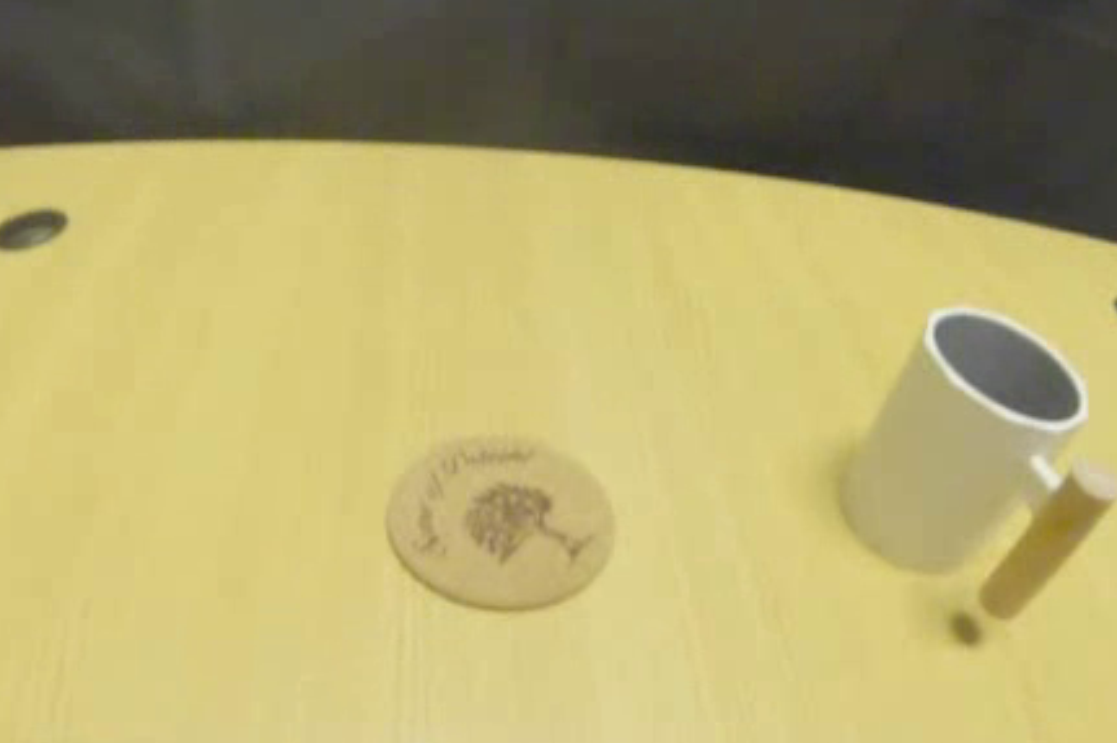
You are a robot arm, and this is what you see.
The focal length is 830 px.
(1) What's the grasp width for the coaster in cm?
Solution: Roughly 9.5 cm.
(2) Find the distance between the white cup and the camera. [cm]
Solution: Roughly 27.9 cm.
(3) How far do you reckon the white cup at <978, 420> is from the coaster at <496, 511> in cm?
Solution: Roughly 20.3 cm.
